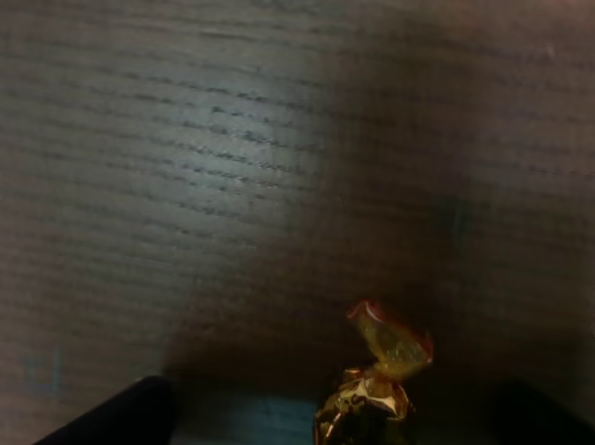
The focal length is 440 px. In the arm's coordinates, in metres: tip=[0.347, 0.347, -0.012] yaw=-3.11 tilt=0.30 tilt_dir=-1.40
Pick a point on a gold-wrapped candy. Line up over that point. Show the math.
Gold-wrapped candy: at (363, 425)
Where the gripper would land: (341, 378)
Offset right in the image ≈ 0.005 m
Offset up in the image ≈ -0.001 m
Image right, in the arm's axes = (cos(yaw), sin(yaw)) = (cos(-3.11), sin(-3.11)) = (-1.000, -0.032)
Image up, in the arm's axes = (-sin(yaw), cos(yaw)) = (0.032, -1.000)
Move = offset right * image right + offset up * image up = 0.005 * (-1.000, -0.032) + (-0.001) * (0.032, -1.000) = (-0.005, 0.001) m
Target = tip + move = (0.347, 0.347) + (-0.005, 0.001) = (0.342, 0.348) m
Distance to move = sqrt((-0.005)^2 + 0.001^2) = 0.005 m
Lined up before moving (within 0.02 m)? 0.005 < 0.02, so yes
